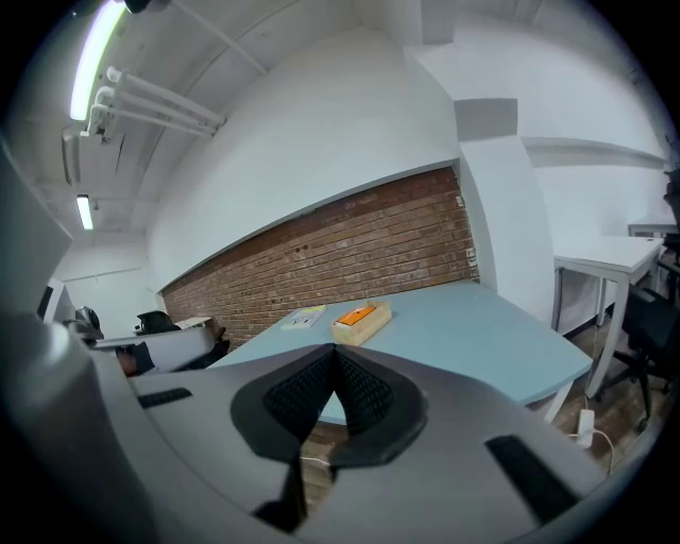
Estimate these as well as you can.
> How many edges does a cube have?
A cube has twelve edges.
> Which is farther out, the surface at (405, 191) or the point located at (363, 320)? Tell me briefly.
The surface at (405, 191).
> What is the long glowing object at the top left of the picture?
It is a ceiling light.
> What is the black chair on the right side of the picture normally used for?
It is normally used for sitting on, usually at a desk.
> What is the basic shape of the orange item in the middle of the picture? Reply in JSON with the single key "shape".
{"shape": "rectangular"}
